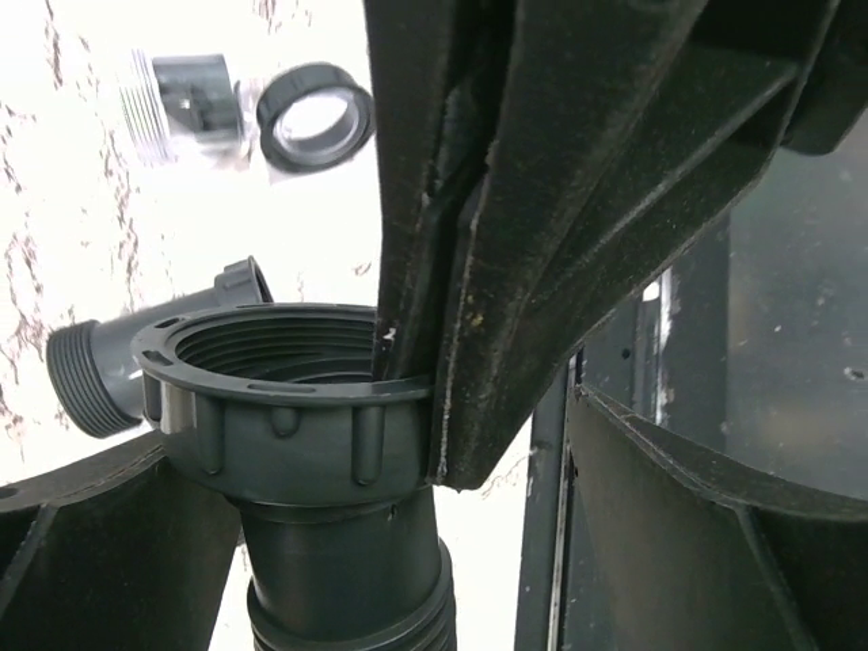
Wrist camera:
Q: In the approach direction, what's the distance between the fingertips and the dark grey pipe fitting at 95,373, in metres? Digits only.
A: 0.056
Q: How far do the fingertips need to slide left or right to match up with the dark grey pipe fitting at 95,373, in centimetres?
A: left by 14.7
